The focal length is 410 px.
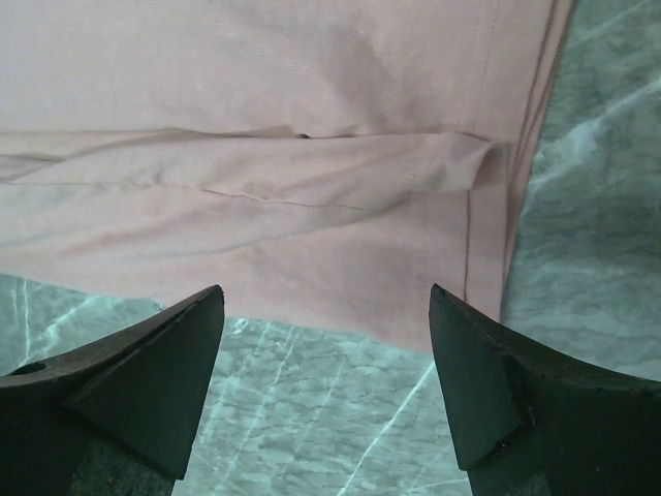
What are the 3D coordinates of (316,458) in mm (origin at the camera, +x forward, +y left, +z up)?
(274, 15, -144)

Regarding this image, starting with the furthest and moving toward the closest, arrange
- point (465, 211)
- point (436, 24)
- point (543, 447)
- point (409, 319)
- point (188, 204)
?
1. point (188, 204)
2. point (409, 319)
3. point (465, 211)
4. point (436, 24)
5. point (543, 447)

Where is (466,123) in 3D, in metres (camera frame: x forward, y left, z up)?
(0.181, -0.057, 0.055)

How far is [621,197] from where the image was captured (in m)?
0.17

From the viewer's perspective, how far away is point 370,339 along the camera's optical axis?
0.23 m

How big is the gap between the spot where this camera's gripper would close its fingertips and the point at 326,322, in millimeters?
91

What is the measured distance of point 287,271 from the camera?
23.4 cm

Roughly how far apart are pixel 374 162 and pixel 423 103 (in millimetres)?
35

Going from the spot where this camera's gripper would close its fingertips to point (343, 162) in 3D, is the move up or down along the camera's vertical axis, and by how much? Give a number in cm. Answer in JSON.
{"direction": "up", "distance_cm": 6.0}

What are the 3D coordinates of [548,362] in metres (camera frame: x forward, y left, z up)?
(0.080, -0.042, -0.023)

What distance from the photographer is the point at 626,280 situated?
0.591 feet

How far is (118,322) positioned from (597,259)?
0.30 m

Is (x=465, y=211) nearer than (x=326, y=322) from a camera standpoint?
Yes

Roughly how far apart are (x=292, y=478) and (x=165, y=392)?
0.747 ft

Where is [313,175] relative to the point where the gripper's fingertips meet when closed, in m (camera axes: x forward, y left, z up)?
(0.062, 0.008, 0.055)

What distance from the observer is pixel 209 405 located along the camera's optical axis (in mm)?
291

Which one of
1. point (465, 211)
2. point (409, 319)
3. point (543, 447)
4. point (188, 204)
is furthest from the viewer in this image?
point (188, 204)

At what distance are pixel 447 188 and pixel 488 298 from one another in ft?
0.19

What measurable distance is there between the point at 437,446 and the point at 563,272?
0.419ft

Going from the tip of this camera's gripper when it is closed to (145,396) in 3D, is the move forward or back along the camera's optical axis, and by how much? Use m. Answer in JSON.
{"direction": "back", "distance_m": 0.059}

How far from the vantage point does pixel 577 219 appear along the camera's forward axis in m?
0.18

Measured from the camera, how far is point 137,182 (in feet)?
0.81

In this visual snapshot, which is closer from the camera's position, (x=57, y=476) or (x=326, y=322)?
(x=57, y=476)

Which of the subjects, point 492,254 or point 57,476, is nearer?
point 57,476

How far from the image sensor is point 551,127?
0.17 m

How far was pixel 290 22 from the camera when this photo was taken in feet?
0.63

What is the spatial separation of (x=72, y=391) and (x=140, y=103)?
0.677 feet
